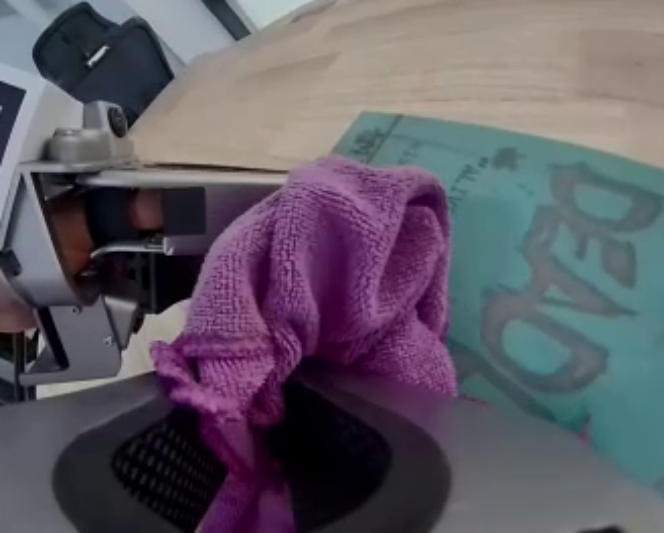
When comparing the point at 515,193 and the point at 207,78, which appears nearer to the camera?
the point at 515,193

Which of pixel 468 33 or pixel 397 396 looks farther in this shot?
pixel 468 33

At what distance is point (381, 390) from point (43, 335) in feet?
0.492

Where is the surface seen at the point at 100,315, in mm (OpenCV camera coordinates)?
(-102, 26, 114)

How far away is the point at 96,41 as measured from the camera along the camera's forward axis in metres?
0.636

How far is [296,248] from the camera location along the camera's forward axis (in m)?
0.084

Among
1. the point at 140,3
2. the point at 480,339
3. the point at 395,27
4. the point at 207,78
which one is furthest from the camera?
the point at 140,3

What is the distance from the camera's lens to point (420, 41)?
0.755 ft

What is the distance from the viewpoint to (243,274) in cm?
8.2

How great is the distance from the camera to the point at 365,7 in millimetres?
323

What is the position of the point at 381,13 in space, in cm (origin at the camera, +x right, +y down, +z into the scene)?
(7.3, -29.3, 29.1)

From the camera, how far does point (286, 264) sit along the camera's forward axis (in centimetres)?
8.4

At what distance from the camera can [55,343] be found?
4.37 inches

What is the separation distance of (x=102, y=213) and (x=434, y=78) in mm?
232

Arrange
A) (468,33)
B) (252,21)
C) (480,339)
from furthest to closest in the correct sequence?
(252,21)
(468,33)
(480,339)

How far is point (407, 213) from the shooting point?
3.83 inches

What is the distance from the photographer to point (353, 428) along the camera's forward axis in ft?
0.250

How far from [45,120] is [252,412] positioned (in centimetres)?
12.4

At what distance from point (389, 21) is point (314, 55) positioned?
10.0cm

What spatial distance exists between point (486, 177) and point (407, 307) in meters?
0.061

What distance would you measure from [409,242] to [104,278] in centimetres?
13.9

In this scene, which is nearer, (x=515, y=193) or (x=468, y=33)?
(x=515, y=193)

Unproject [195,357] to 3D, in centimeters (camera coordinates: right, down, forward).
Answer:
(-3.6, 2.6, 7.8)
